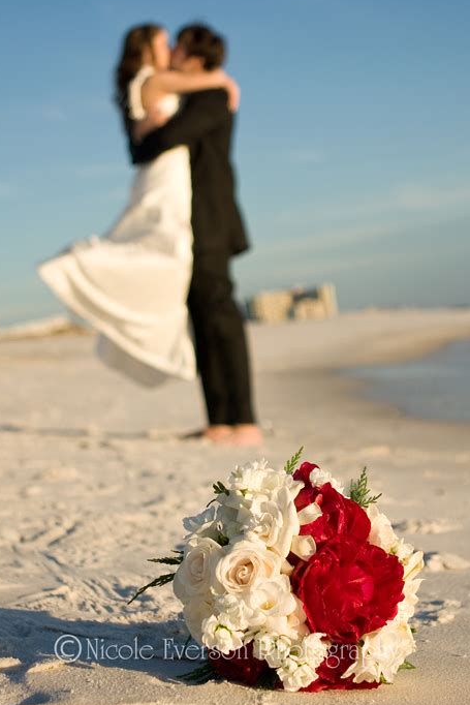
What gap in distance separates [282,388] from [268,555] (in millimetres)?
9480

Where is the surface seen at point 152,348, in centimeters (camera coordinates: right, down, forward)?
(-53, -2, 614)

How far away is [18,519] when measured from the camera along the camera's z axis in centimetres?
357

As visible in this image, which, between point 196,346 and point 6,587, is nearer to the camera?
point 6,587

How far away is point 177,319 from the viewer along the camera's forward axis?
6.12 meters

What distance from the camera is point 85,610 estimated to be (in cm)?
247

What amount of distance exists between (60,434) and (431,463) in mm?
2618

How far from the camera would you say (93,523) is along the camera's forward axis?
3522 millimetres

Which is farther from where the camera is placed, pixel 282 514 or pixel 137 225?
pixel 137 225

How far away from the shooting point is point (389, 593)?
183 cm

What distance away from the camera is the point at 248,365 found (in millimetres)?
6219

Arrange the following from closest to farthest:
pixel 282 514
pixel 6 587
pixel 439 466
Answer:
pixel 282 514
pixel 6 587
pixel 439 466

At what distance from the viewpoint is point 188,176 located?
6.01 meters

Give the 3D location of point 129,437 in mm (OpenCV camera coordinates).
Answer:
(-713, 576, 6512)

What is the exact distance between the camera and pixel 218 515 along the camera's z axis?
1.89 m

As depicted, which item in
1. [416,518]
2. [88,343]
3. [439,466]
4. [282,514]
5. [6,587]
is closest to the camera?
[282,514]

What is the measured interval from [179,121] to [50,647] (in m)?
4.32

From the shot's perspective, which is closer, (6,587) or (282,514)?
(282,514)

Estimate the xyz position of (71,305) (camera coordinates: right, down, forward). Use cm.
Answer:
(-102, -29, 603)

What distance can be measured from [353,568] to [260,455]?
3.61 metres

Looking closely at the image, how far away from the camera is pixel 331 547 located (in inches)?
72.6

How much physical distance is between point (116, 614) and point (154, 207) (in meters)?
3.91

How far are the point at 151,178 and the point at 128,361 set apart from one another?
3.92 ft
